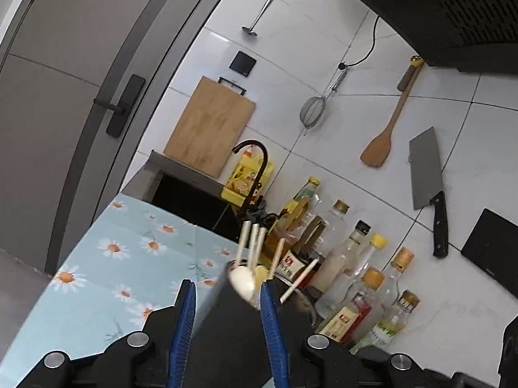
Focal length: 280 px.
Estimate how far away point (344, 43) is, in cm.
102.6
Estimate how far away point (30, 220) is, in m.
1.19
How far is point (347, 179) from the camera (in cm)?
74.2
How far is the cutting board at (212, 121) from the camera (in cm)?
117.1
